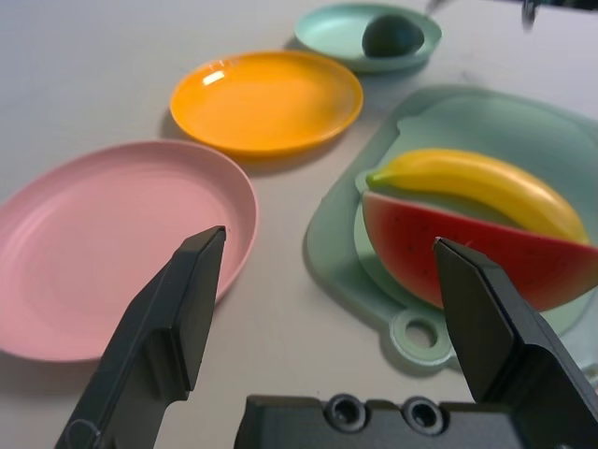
**For this image, is the spot at pixel <131, 348> less than 12 cm away from the camera?
[A] Yes
[B] No**
[A]

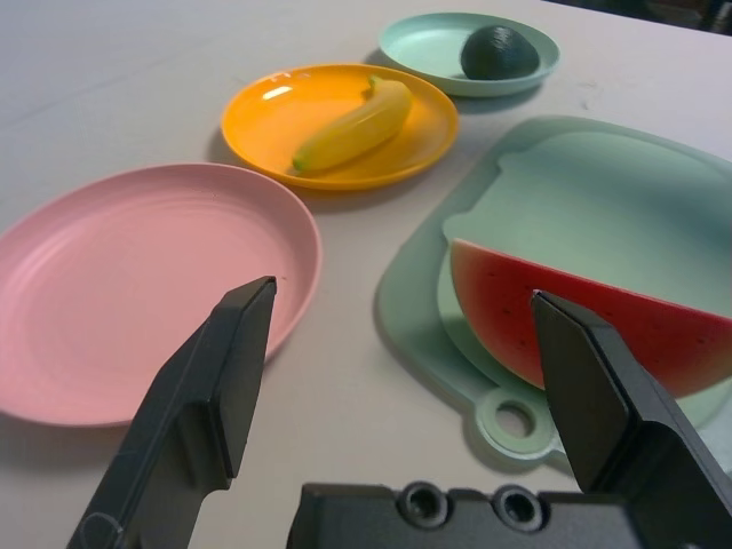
**For this image, is the spot at pixel <665, 243> less than 60 cm away from the camera?
[A] No
[B] Yes**
[B]

